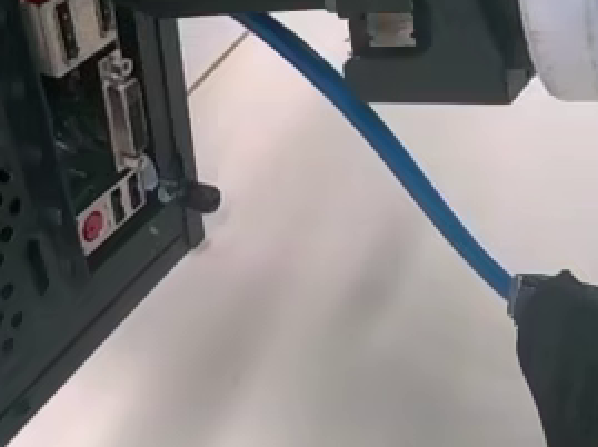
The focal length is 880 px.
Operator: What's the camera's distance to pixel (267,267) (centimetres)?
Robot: Roughly 30.0 centimetres.
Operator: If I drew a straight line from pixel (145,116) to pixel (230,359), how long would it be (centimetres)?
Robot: Just about 7.8 centimetres.
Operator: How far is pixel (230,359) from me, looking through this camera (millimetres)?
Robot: Around 269 millimetres.
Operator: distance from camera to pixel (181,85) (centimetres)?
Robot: Somewhere near 27.4 centimetres.
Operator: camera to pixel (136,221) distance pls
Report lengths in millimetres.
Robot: The depth is 275 millimetres.
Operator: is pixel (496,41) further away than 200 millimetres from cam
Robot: No
